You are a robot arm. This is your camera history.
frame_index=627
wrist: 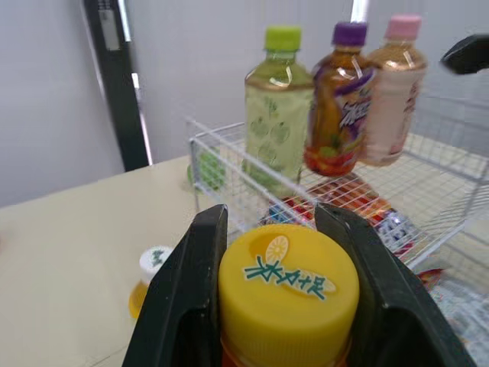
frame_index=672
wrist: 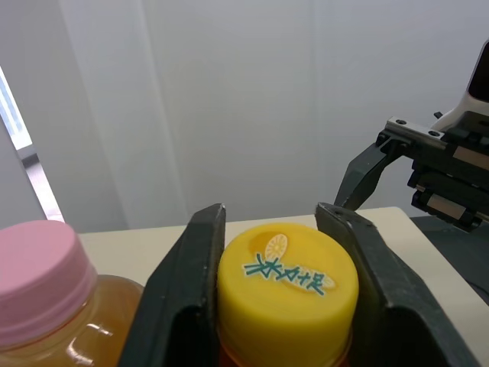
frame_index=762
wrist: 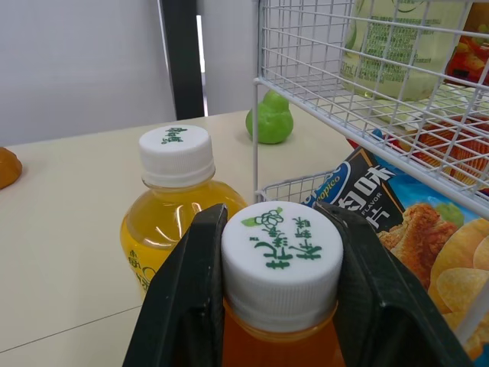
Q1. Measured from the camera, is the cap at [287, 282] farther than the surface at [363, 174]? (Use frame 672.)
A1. no

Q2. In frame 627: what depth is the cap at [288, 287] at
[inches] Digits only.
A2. 2.5

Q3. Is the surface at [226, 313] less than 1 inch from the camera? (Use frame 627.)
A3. no

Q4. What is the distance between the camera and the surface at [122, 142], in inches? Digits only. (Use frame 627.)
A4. 28.6

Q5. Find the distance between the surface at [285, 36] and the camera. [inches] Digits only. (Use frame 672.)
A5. 30.8

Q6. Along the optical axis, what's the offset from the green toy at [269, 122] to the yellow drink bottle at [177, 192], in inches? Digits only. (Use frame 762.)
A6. -12.7

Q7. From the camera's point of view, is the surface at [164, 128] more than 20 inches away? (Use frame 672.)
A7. yes

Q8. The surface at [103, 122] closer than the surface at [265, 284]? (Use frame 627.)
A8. no

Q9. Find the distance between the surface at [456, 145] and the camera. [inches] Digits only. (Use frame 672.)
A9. 6.2

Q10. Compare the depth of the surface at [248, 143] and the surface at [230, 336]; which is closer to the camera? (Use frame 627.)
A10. surface at [230, 336]

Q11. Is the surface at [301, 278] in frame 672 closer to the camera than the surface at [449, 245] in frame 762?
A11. yes

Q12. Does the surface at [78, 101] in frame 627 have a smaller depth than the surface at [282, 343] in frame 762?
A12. no

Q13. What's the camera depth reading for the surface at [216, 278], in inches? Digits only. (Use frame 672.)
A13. 2.7

